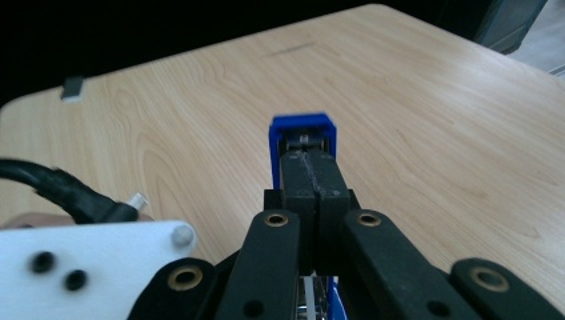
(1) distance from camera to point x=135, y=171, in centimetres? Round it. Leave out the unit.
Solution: 26
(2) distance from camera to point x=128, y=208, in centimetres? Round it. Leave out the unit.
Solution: 9
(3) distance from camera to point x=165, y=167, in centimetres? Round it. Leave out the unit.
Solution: 26
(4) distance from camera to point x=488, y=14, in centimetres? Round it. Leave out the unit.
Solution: 121
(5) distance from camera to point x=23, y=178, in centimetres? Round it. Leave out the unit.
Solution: 8
